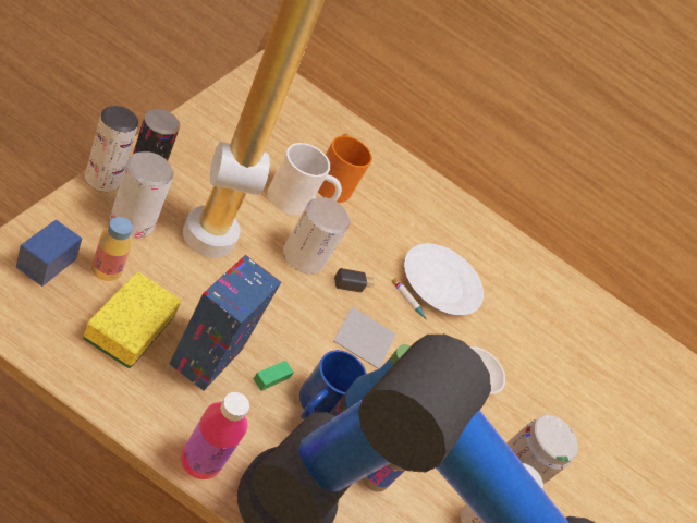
1. the depth at the spot at pixel (304, 400)? Measure in mm.
About 1121 mm.
2. is the can at (143, 192) behind the mug at (343, 169) depth-wise
(Y/N)
N.
3. Need depth of the spot at pixel (12, 199) from the camera. Measure in mm.
About 2325 mm.
4. Work out whether the spot at pixel (328, 207) or the spot at pixel (29, 196) is the more distant one.
The spot at pixel (29, 196).
5. Work out how far the mug at (343, 169) is from the can at (143, 192). Measure in mm.
About 385 mm.
6. How long would a straight line from the spot at pixel (12, 199) to the spot at pixel (102, 171) be? Measure in mm.
About 1288 mm.
7. what depth is the spot at pixel (15, 257) at
Measure in mm.
About 1089 mm.
